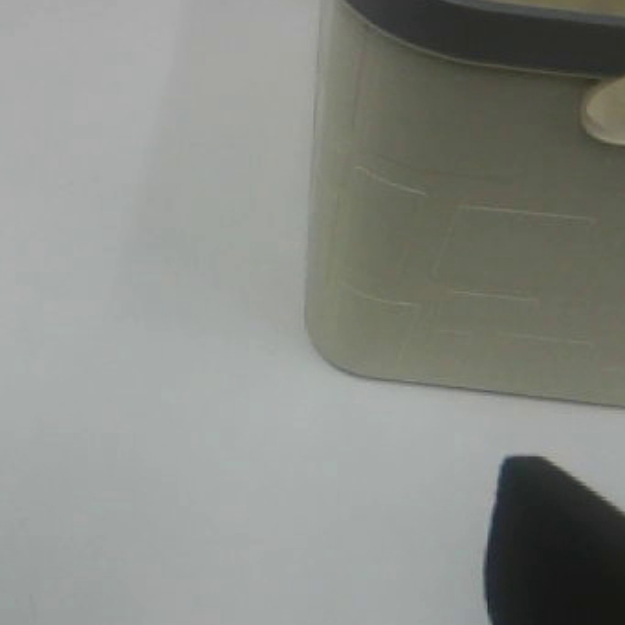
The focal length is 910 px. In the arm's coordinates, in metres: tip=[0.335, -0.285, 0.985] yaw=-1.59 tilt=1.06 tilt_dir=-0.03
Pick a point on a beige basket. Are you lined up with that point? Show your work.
Beige basket: pixel (550, 242)
Where the gripper would land if lowered straight down: below the image
Offset right in the image ≈ 0.125 m
Offset up in the image ≈ 0.167 m
Image right, in the arm's axes = (cos(yaw), sin(yaw)) = (cos(-1.59), sin(-1.59)) = (-0.019, -1.000)
Image up, in the arm's axes = (-sin(yaw), cos(yaw)) = (1.000, -0.019)
Move = offset right · image right + offset up · image up = 0.125 · (-0.019, -1.000) + 0.167 · (1.000, -0.019) = (0.165, -0.128) m
New position = tip + move = (0.335, -0.285) + (0.165, -0.128) = (0.500, -0.413) m
Distance to move = √(0.165² + (-0.128)²) = 0.209 m
Lined up (within 0.02 m)? 0.209 ≥ 0.02, so no
